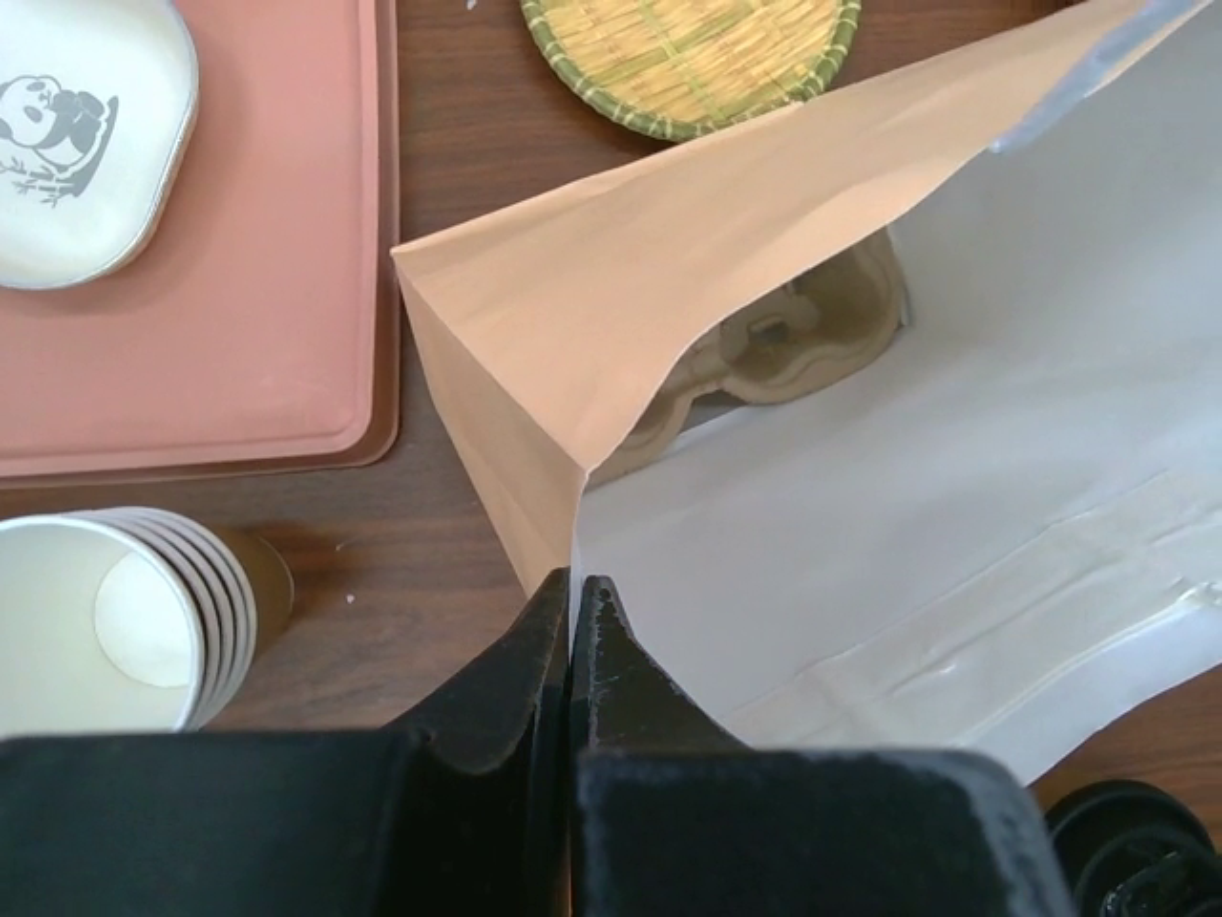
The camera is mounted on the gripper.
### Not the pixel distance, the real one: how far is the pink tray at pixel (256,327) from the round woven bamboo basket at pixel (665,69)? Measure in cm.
24.1 centimeters

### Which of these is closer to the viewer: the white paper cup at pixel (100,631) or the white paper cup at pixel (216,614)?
the white paper cup at pixel (216,614)

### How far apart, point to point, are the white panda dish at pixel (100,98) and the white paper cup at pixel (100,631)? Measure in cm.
23.6 centimeters

